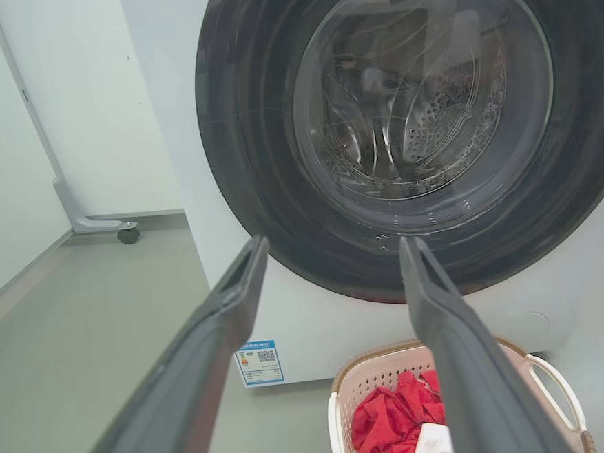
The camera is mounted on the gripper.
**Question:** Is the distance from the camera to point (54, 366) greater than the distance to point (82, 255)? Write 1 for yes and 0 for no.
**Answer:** 0

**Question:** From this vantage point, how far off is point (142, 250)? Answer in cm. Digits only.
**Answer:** 116.6

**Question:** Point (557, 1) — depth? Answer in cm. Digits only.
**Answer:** 29.2

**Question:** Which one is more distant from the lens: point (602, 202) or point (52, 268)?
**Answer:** point (52, 268)

